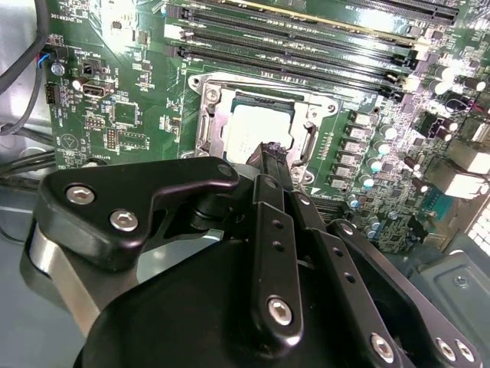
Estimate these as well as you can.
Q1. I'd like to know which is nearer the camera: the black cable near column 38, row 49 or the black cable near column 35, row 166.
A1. black cable near column 38, row 49

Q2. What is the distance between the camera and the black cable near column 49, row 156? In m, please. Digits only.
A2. 0.234

